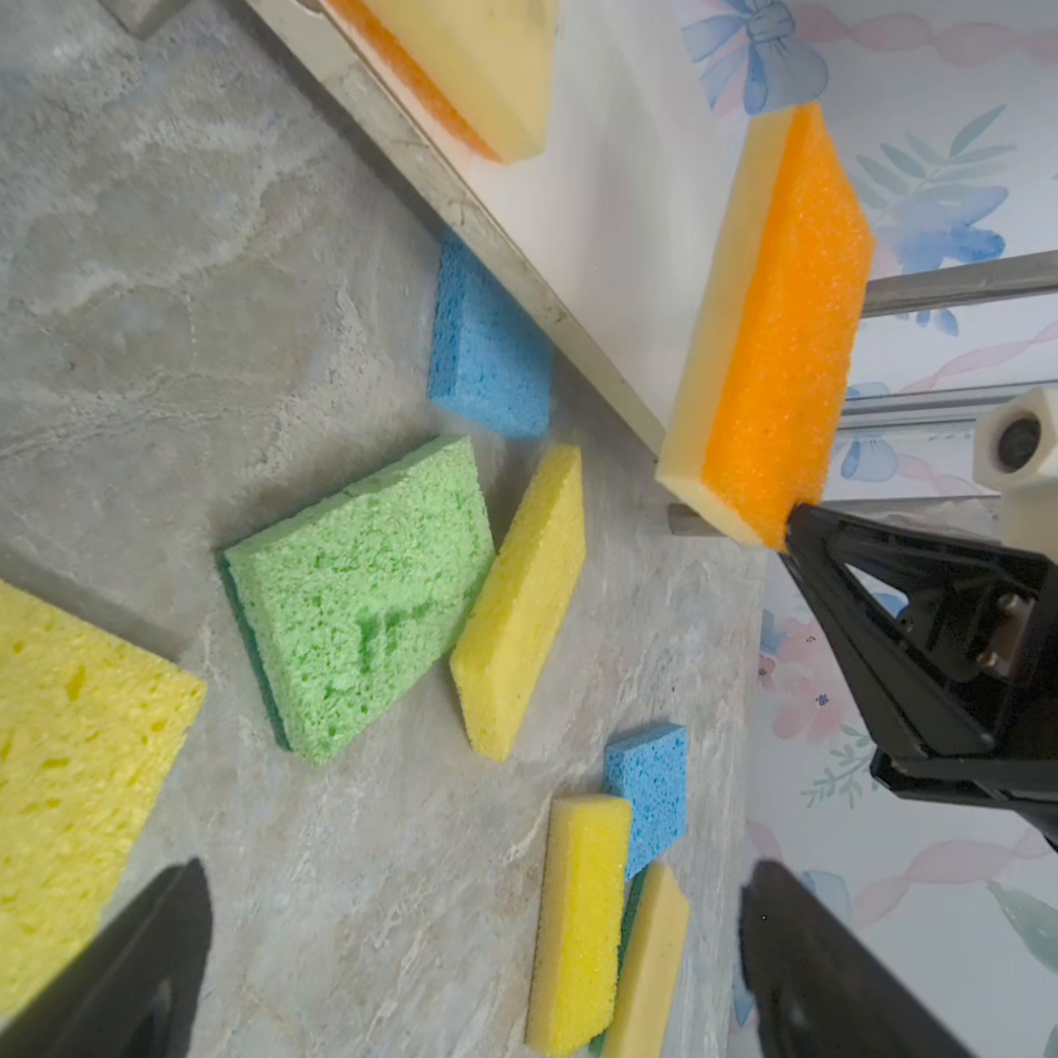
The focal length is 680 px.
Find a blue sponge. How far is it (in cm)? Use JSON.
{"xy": [648, 756], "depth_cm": 46.0}
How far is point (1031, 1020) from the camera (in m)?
0.600
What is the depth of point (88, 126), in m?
0.178
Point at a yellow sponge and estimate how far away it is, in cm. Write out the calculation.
Position in the image: (506, 638)
Endpoints: (468, 734), (580, 452)
Size in pixels = √((580 − 468)² + (734 − 452)²) = 303 px
Actual size ≈ 13.2 cm
Distance = focal length × actual size / size in pixels = 680 × 13.2 / 303 = 29.6 cm
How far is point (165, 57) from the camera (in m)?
0.195
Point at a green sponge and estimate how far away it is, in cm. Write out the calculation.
Position in the image: (358, 583)
Endpoints: (328, 498), (420, 674)
Size in pixels = √((420 − 328)² + (674 − 498)²) = 199 px
Actual size ≈ 7.3 cm
Distance = focal length × actual size / size in pixels = 680 × 7.3 / 199 = 24.9 cm
